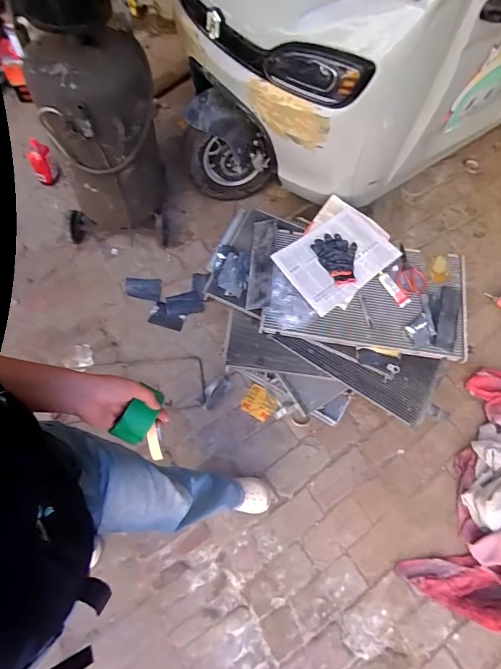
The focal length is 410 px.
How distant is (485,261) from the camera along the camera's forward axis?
2027mm

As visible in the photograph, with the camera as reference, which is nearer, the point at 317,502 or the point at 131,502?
the point at 131,502

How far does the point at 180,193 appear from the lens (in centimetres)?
195.7

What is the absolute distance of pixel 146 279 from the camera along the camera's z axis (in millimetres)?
1755

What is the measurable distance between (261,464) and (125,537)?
508mm

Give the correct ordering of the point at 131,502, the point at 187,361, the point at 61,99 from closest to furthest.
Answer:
1. the point at 131,502
2. the point at 61,99
3. the point at 187,361

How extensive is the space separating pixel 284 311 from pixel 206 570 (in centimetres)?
86.8

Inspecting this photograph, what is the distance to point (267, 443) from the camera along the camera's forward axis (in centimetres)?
150.1

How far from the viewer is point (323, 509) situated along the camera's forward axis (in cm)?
141.0

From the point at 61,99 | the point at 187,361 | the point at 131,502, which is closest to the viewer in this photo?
the point at 131,502

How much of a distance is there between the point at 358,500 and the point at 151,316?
1.044 metres

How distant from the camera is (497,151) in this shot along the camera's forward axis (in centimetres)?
229.8

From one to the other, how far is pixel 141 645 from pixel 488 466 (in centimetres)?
126.6

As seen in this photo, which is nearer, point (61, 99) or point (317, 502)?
point (61, 99)

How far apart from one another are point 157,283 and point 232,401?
0.609 metres

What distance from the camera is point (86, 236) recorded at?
178.3cm

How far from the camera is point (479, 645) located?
1272 millimetres

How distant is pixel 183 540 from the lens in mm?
1353

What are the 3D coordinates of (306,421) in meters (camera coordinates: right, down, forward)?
(0.209, 0.325, 1.535)

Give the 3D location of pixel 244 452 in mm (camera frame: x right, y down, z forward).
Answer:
(-22, 425, 1479)

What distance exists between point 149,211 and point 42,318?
2.032 feet

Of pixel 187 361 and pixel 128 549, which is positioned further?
pixel 187 361

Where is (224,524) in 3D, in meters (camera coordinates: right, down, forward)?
(-0.086, 0.636, 1.375)
